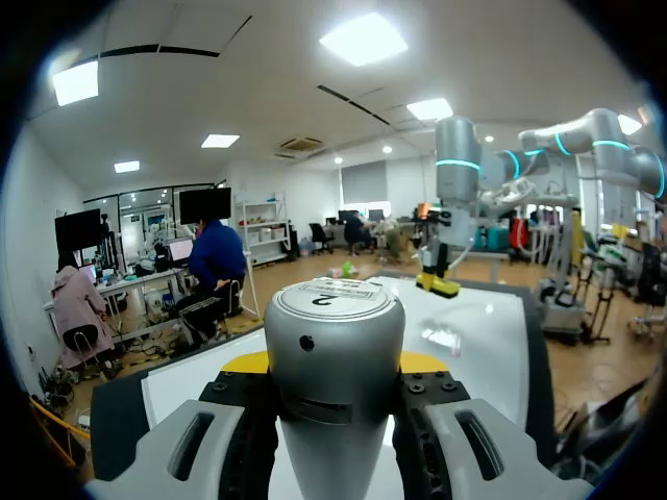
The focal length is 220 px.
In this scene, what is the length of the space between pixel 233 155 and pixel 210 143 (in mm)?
1094

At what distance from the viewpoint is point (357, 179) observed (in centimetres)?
577.0

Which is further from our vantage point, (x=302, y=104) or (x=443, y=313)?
(x=302, y=104)

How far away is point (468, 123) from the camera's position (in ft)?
1.117

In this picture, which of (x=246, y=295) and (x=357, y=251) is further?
(x=357, y=251)

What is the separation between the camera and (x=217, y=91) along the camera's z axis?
168.9 cm

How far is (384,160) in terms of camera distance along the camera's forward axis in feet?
17.340

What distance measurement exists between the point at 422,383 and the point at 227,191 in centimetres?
256.4

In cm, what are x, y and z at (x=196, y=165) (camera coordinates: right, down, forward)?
(-332.1, -216.9, 403.6)

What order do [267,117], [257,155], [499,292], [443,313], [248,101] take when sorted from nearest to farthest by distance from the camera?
[443,313] → [499,292] → [248,101] → [267,117] → [257,155]

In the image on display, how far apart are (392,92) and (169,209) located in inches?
132.16

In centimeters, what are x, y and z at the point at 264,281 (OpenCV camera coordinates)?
(-130.6, 41.8, 370.2)

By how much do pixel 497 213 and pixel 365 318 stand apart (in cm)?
180.3

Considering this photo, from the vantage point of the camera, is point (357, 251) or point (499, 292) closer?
point (499, 292)

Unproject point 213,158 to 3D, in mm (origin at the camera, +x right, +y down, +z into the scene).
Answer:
(-2783, -2197, 3959)

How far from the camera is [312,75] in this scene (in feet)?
5.825

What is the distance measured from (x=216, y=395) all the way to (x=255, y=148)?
482.8 centimetres

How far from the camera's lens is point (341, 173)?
5.954m

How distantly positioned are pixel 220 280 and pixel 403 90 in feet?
9.639

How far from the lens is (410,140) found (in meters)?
3.871

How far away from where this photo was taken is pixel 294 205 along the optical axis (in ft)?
18.146

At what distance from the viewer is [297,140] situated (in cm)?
385.2

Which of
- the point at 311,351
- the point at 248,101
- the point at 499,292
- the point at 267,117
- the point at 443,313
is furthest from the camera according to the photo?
the point at 267,117
